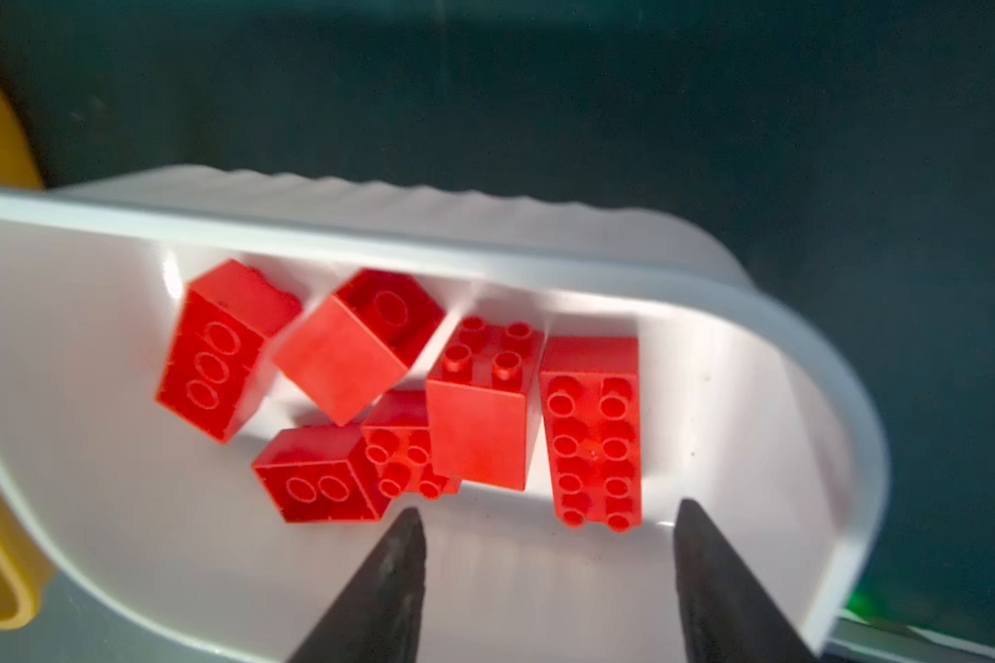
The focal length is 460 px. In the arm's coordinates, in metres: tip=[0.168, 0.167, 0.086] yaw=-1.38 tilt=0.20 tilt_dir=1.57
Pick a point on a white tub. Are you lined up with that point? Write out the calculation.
White tub: at (34, 285)
Spot straight below the gripper: (569, 357)
Offset right in the image ≈ -0.162 m
Offset up in the image ≈ 0.020 m
Image right, in the arm's axes = (cos(yaw), sin(yaw)) = (cos(-1.38), sin(-1.38)) = (0.190, -0.982)
Image up, in the arm's axes = (-sin(yaw), cos(yaw)) = (0.982, 0.190)
Move = offset right · image right + offset up · image up = -0.162 · (0.190, -0.982) + 0.020 · (0.982, 0.190) = (-0.011, 0.163) m
Target = tip + move = (0.168, 0.167) + (-0.011, 0.163) = (0.157, 0.330) m
Distance to move = √((-0.011)² + 0.163²) = 0.163 m
Lined up (within 0.02 m)? 0.163 ≥ 0.02, so no
